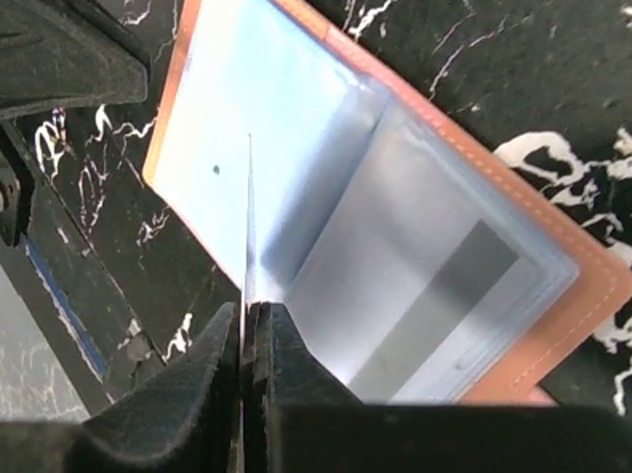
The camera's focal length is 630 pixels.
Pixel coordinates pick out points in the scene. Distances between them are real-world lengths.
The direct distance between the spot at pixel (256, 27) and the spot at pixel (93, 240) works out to 18.4 cm.
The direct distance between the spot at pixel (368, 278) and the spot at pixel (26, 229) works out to 29.4 cm.
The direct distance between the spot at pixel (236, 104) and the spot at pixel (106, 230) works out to 14.3 cm.
